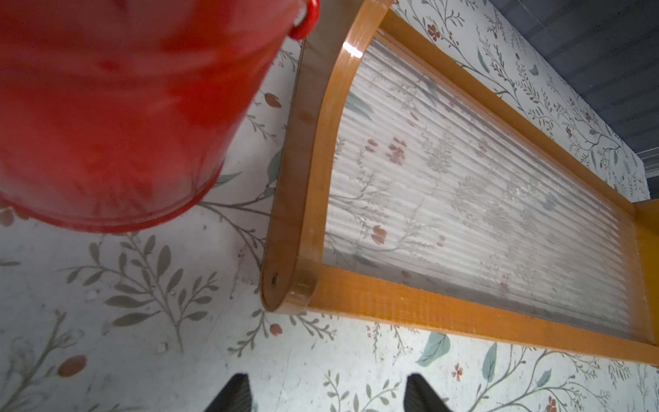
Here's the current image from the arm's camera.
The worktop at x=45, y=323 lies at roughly 9.7 cm from the camera.
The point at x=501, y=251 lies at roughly 25.0 cm from the camera.
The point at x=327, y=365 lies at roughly 14.7 cm from the camera.
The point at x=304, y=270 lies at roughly 10.9 cm from the camera.
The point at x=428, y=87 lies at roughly 24.3 cm from the camera.
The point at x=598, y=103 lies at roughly 48.3 cm from the camera.
